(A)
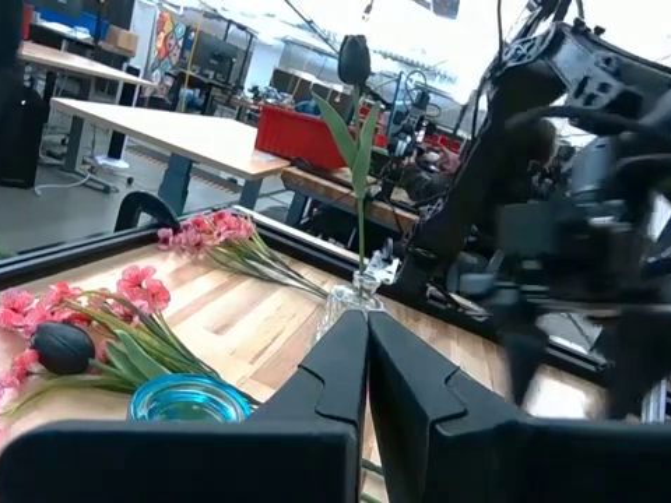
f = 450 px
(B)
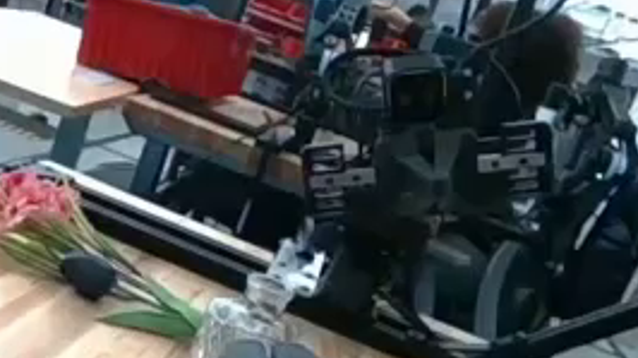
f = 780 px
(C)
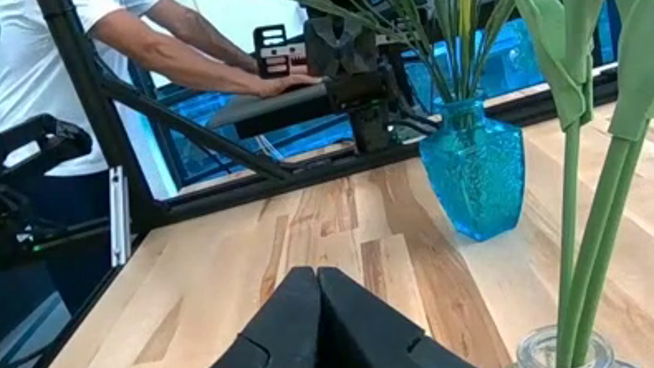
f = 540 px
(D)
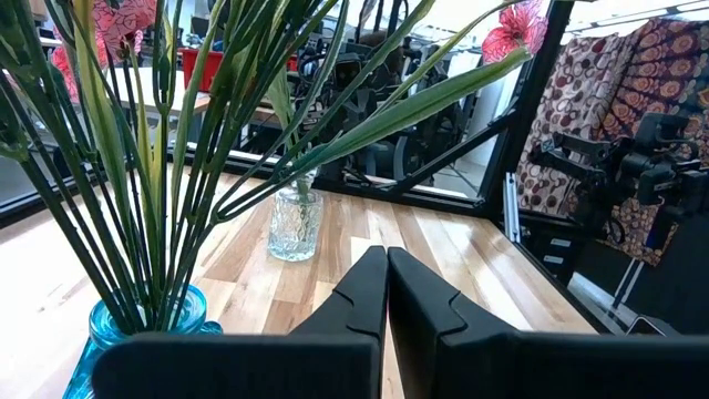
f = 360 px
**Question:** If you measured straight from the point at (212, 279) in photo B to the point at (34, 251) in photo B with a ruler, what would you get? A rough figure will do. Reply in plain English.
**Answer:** Taking depth into account, the point at (212, 279) in photo B and the point at (34, 251) in photo B are 200 millimeters apart.

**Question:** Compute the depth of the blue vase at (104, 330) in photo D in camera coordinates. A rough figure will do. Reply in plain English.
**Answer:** Along the camera's viewing axis, the blue vase at (104, 330) in photo D is 153 millimeters out.

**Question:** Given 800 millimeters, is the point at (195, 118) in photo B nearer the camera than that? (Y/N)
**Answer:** N.

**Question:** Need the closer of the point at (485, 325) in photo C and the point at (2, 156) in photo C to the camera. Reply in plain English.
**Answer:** Looking at the point at (485, 325) in photo C and the point at (2, 156) in photo C, what sits nearer the lens is the point at (485, 325) in photo C.

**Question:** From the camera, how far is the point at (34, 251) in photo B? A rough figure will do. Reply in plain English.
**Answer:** The scene depth at the point at (34, 251) in photo B is 635 millimeters.

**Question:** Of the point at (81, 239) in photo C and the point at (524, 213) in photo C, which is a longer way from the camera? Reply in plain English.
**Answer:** Comparing the point at (81, 239) in photo C with the point at (524, 213) in photo C, the object at greater depth is the point at (81, 239) in photo C.

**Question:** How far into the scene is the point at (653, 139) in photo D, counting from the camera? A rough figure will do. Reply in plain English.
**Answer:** From where the picture was taken, the point at (653, 139) in photo D is about 624 millimeters away.

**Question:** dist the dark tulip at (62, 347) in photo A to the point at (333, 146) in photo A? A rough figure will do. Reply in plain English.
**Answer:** The dark tulip at (62, 347) in photo A and the point at (333, 146) in photo A sit about 1882 millimeters from each other.

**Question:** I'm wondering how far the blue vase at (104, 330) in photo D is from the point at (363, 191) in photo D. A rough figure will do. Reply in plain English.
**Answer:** The straight-line distance between the point at (363, 191) in photo D and the blue vase at (104, 330) in photo D is 646 millimeters.

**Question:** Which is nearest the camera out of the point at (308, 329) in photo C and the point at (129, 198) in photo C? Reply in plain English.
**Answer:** Of the point at (308, 329) in photo C and the point at (129, 198) in photo C, nearest the camera position is the point at (308, 329) in photo C.

